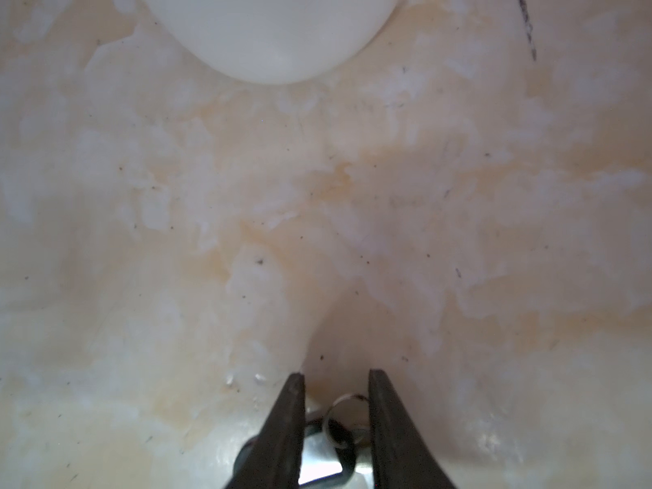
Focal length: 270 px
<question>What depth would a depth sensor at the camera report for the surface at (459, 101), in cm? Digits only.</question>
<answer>9.4</answer>
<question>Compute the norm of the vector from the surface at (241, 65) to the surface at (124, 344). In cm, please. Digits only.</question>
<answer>11.1</answer>
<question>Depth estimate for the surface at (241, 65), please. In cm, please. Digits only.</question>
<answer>8.8</answer>
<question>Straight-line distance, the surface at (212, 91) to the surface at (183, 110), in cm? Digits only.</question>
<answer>1.4</answer>
